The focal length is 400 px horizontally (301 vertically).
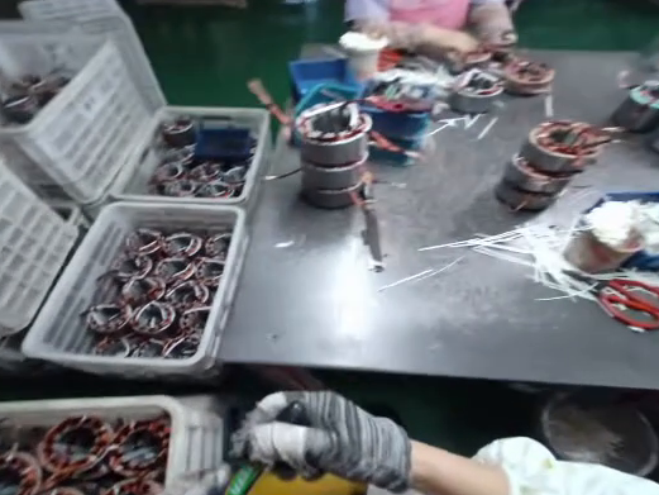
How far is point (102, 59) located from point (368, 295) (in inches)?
46.99

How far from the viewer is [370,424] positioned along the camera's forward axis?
0.280 metres

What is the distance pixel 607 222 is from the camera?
65.3 cm

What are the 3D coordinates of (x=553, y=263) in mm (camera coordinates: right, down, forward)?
(407, 42, 749)

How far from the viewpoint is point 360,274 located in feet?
2.278

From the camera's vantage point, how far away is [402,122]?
0.774 metres

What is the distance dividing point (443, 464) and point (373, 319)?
366mm

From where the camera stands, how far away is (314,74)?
3.426 ft

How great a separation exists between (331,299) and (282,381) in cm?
33.4

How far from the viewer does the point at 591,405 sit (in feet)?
3.690

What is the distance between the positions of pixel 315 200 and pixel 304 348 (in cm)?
36.9

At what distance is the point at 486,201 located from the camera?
85.2 centimetres

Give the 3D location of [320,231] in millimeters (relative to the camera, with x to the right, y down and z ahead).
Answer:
(-19, -38, 756)

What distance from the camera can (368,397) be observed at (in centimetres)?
112.7

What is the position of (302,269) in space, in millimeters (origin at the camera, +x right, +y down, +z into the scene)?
(-48, 50, 694)

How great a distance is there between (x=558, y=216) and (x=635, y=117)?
40.4 centimetres

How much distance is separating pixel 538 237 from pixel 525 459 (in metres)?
0.604

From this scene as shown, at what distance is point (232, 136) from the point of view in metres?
1.458
